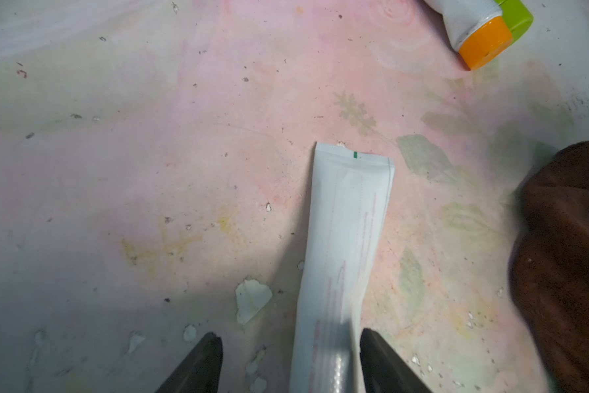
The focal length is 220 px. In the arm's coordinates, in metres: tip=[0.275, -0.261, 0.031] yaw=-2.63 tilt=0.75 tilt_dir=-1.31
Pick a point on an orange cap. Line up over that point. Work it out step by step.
Orange cap: pixel (484, 42)
Going straight down, the gripper lands at: (283, 319)
Gap right in the picture ≈ 0.148 m
Gap up in the picture ≈ 0.177 m
Picture right, in the arm's axes = (cos(yaw), sin(yaw)) = (cos(-2.63), sin(-2.63)) = (-0.872, -0.490)
Picture up, in the arm's axes = (-sin(yaw), cos(yaw)) = (0.490, -0.872)
Move = gap right × picture right + gap up × picture up = 0.148 × (-0.872, -0.490) + 0.177 × (0.490, -0.872) = (-0.042, -0.227) m
Target = tip + move = (0.275, -0.261) + (-0.042, -0.227) = (0.233, -0.488) m
Distance to move = √((-0.042)² + (-0.227)²) = 0.231 m
Lined up already (within 0.02 m)? 0.231 ≥ 0.02, so no
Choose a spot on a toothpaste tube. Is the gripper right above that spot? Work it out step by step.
Toothpaste tube: pixel (347, 236)
Going straight down, the gripper lands at: (283, 319)
Gap right in the picture ≈ 0.032 m
Gap up in the picture ≈ 0.039 m
Picture right, in the arm's axes = (cos(yaw), sin(yaw)) = (cos(-2.63), sin(-2.63)) = (-0.872, -0.490)
Picture up, in the arm's axes = (-sin(yaw), cos(yaw)) = (0.490, -0.872)
Move = gap right × picture right + gap up × picture up = 0.032 × (-0.872, -0.490) + 0.039 × (0.490, -0.872) = (-0.009, -0.050) m
Target = tip + move = (0.275, -0.261) + (-0.009, -0.050) = (0.266, -0.311) m
Distance to move = √((-0.009)² + (-0.050)²) = 0.051 m
Lined up (within 0.02 m)? 0.051 ≥ 0.02, so no
